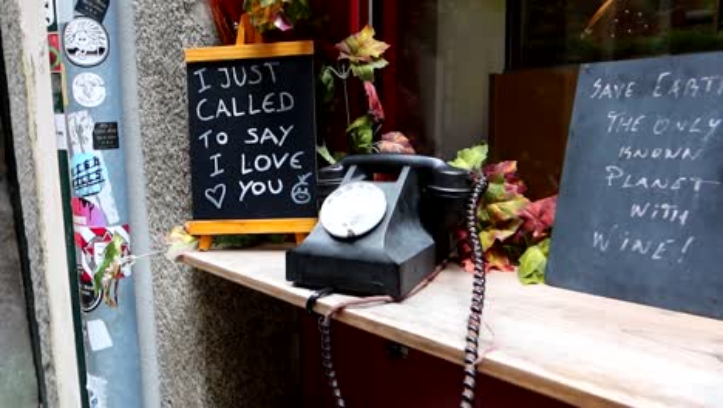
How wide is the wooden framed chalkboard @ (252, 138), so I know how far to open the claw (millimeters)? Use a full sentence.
The real-world width of the wooden framed chalkboard @ (252, 138) is close to 150 millimeters.
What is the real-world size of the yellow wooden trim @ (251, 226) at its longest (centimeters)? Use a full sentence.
Measured end to end, the yellow wooden trim @ (251, 226) is approximately 15.8 centimeters.
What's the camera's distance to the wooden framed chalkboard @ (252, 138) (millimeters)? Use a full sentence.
The distance between the lens and the wooden framed chalkboard @ (252, 138) is 1056 millimeters.
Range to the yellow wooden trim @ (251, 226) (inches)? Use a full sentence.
The camera sees the yellow wooden trim @ (251, 226) at a depth of 41.5 inches.
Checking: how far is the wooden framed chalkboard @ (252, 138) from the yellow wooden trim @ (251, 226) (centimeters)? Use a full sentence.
Measured in 3D, the distance from the wooden framed chalkboard @ (252, 138) to the yellow wooden trim @ (251, 226) is 10.7 centimeters.
